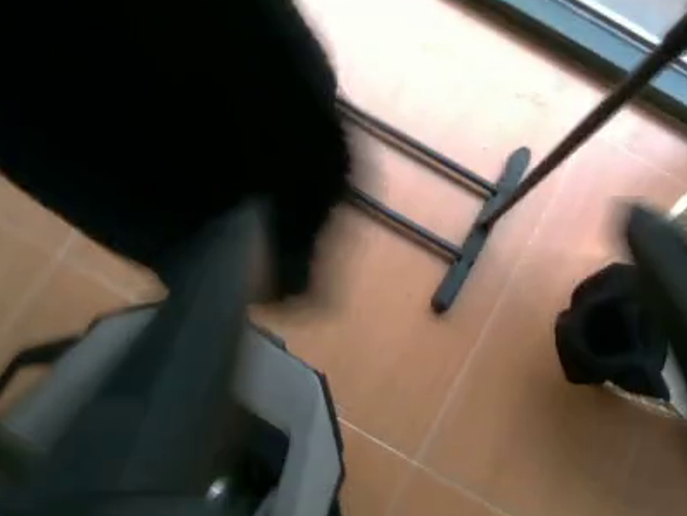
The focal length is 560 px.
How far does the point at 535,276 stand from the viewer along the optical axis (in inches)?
45.14

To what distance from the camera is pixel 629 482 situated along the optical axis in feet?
3.624

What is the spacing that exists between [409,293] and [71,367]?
61.3cm

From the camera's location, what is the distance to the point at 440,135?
1.198m

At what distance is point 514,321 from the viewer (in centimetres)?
113.6

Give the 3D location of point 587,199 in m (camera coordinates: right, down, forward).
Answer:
(0.532, -0.126, 1.168)

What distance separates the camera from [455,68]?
122.0cm

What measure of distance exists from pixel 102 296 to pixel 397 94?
0.729 meters

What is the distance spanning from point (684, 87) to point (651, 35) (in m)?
0.147

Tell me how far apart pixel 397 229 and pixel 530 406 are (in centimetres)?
45.4

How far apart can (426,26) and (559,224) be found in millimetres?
530

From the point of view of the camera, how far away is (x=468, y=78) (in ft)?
3.993

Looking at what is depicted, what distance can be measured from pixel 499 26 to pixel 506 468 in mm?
962

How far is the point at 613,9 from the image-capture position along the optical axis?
120.5 cm

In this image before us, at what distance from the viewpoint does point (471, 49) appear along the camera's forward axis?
1226 millimetres

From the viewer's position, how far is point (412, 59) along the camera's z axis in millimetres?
1220

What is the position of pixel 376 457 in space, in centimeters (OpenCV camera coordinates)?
(6.8, 39.2, 111.0)

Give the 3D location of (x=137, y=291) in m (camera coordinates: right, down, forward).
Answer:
(-0.401, 0.066, 1.157)
